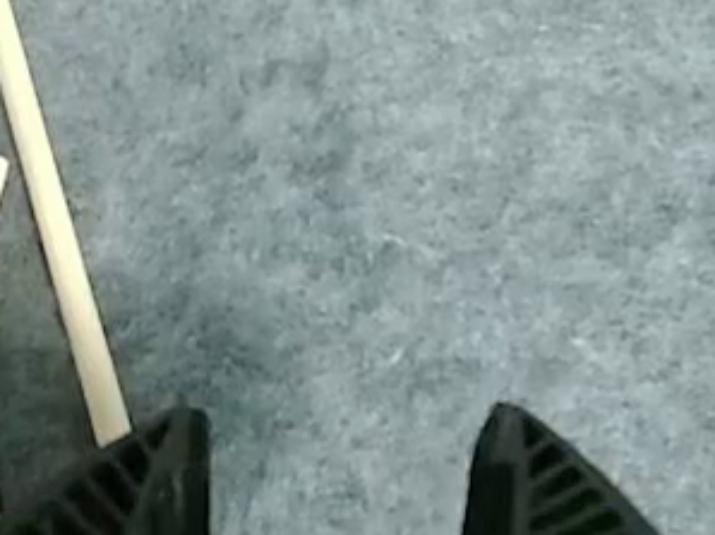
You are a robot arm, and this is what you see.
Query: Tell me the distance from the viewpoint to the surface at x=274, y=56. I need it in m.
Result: Its depth is about 0.200 m.
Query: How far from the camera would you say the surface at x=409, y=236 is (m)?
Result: It's 0.192 m away.
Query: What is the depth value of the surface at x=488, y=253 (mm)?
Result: The depth is 192 mm.
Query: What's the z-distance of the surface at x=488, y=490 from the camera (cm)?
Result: About 12.0 cm from the camera.
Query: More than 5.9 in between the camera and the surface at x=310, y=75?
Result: Yep
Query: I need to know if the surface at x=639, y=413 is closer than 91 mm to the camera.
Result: Nope
